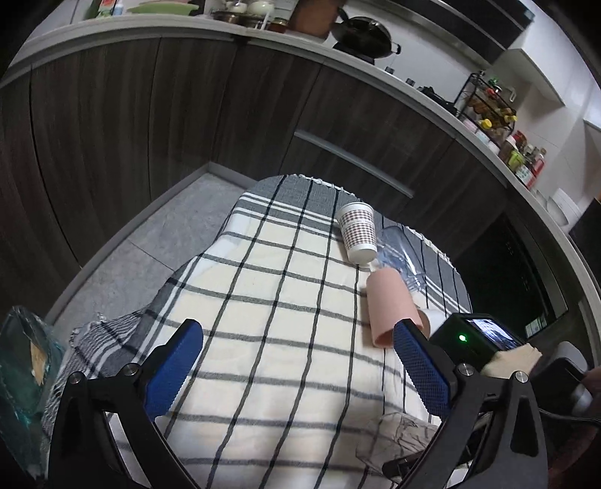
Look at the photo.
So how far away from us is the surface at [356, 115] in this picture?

Looks like 782 millimetres.

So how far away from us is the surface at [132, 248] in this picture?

Looks like 763 millimetres.

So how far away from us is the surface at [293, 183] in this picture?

Looks like 500 millimetres.

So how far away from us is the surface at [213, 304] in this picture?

Looks like 266 millimetres.

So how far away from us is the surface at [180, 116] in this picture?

Looks like 681 millimetres.

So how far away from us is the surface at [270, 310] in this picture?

Looks like 291 millimetres.

